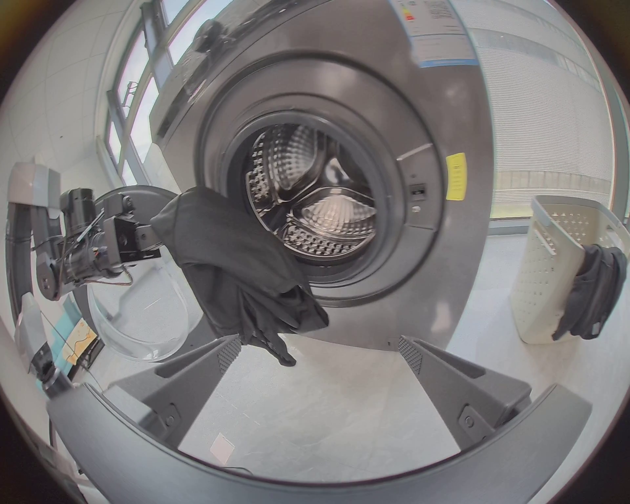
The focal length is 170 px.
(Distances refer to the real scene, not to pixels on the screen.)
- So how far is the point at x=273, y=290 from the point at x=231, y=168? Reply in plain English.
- In the real scene, the point at x=273, y=290 and the point at x=231, y=168 are separated by 23.5 cm, point to point.
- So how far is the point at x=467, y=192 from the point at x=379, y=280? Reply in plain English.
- In the real scene, the point at x=467, y=192 and the point at x=379, y=280 are separated by 19.7 cm, point to point.
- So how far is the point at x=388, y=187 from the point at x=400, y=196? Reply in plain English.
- In the real scene, the point at x=388, y=187 and the point at x=400, y=196 are separated by 1.9 cm, point to point.
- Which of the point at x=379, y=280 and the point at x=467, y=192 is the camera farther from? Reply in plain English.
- Seen from the camera, of the point at x=379, y=280 and the point at x=467, y=192 the further one is the point at x=379, y=280.
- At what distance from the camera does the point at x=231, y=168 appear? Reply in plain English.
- In camera coordinates, the point at x=231, y=168 has a depth of 27.3 cm.
